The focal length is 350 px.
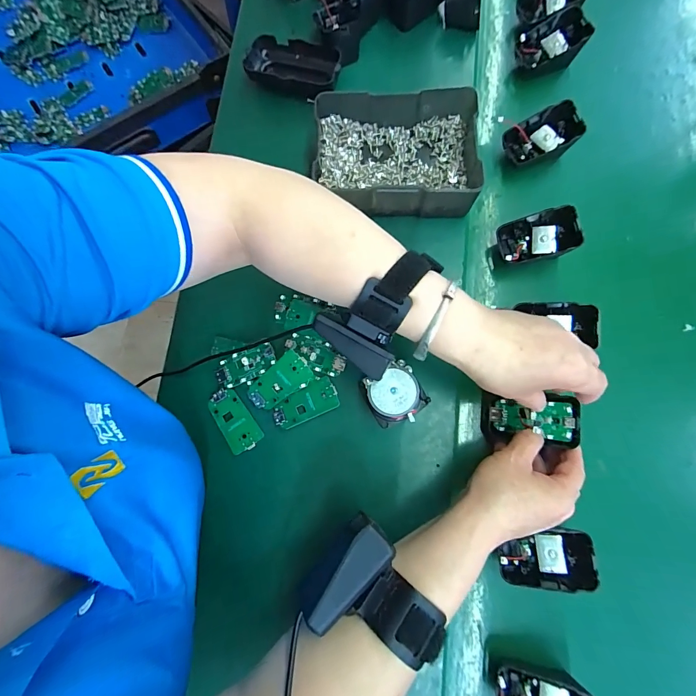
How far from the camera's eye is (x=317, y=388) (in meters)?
0.338

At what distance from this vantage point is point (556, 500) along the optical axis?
9.65 inches

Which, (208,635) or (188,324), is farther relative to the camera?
(188,324)

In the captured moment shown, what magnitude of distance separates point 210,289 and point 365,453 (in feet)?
0.735

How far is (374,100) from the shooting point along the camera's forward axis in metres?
0.357

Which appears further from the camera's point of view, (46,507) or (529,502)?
(529,502)

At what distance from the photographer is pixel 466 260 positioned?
37.8cm

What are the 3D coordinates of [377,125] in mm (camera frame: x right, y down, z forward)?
(32, -242, 380)

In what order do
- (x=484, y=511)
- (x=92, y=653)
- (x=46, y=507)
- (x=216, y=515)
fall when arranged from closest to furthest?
1. (x=46, y=507)
2. (x=92, y=653)
3. (x=484, y=511)
4. (x=216, y=515)

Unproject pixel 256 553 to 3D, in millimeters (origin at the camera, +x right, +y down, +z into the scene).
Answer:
(-83, 186, 317)

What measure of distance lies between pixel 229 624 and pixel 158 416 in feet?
0.594

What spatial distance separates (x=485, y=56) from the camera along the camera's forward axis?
414mm

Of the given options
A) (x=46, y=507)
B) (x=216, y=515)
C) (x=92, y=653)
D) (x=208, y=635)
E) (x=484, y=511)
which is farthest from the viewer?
(x=216, y=515)

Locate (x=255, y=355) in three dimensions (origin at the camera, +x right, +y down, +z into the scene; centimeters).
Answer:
(-9.0, 0.7, 34.1)

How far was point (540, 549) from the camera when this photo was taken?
29.0 cm

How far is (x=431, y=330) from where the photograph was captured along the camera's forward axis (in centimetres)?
23.9

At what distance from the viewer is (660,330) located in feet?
1.121

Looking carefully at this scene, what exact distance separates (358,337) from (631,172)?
0.353 meters

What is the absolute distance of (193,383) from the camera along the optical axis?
0.352 metres

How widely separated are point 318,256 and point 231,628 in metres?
0.302

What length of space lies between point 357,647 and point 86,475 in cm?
19.5

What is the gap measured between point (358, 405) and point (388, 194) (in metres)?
0.202

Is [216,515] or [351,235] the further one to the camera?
[216,515]
